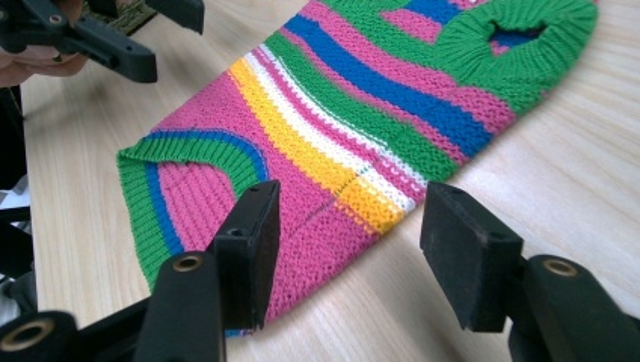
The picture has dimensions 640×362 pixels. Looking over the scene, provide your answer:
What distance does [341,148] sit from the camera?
0.529 feet

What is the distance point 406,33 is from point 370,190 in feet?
0.33

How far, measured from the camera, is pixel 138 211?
7.65 inches

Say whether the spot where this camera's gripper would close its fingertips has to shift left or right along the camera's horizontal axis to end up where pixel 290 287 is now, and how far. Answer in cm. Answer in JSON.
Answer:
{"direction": "left", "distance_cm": 2.1}

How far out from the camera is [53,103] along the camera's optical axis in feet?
1.07

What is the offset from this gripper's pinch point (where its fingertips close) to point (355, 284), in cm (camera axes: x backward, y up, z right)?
(-2.4, -3.7, 0.6)

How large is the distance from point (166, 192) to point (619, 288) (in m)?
0.21

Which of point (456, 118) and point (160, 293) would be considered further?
point (456, 118)

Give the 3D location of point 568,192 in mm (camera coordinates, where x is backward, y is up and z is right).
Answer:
(-123, -4, 94)

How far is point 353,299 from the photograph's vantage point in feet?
0.44

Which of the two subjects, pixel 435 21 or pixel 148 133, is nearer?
pixel 435 21

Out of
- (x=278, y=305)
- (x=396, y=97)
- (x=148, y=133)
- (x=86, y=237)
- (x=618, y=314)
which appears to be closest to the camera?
(x=618, y=314)

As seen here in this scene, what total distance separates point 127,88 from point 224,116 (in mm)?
141

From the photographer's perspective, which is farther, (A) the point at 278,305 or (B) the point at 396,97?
(B) the point at 396,97

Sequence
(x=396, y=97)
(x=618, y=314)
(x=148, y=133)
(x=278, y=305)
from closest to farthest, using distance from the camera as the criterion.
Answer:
1. (x=618, y=314)
2. (x=278, y=305)
3. (x=396, y=97)
4. (x=148, y=133)

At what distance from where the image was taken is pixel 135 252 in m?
0.19

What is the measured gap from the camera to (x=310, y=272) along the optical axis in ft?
0.45

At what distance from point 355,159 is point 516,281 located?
0.10 metres

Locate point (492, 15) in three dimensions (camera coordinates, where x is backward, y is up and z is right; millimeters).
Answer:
(-164, 83, 87)

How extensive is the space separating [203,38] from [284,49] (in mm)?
103

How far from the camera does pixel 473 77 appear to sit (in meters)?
0.15

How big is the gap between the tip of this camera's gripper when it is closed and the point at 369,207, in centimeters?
3.2

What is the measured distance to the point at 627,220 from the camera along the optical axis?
112mm

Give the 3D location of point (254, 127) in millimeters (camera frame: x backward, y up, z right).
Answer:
(-192, 31, -38)

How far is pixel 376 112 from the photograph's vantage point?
16.2 centimetres

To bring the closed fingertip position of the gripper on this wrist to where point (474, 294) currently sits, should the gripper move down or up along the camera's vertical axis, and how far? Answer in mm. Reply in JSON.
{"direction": "down", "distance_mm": 19}

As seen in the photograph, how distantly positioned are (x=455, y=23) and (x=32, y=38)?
0.733ft
